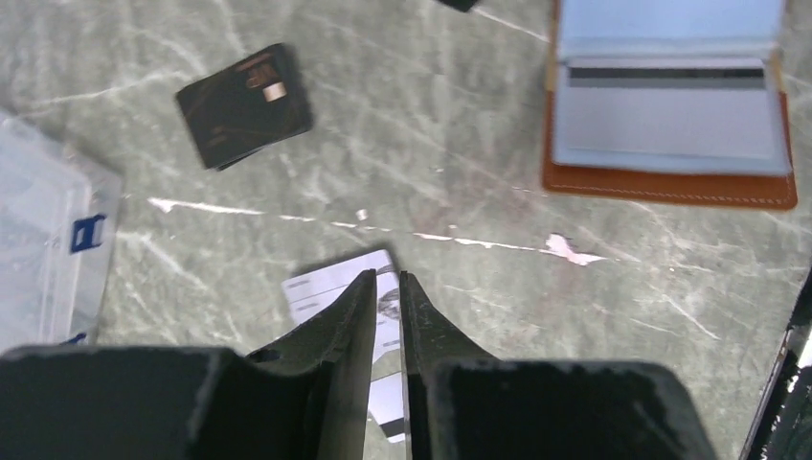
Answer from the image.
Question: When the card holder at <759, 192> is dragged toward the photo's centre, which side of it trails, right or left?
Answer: Right.

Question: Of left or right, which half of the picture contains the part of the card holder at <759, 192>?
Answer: Right.

